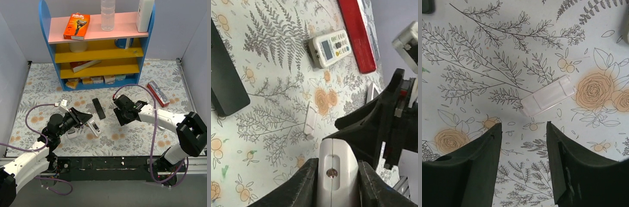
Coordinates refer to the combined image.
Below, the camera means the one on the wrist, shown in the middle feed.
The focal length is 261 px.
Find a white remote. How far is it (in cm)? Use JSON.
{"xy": [334, 48], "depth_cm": 44.1}
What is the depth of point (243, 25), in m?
0.295
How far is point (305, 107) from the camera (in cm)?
38.5
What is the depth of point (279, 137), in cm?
32.6
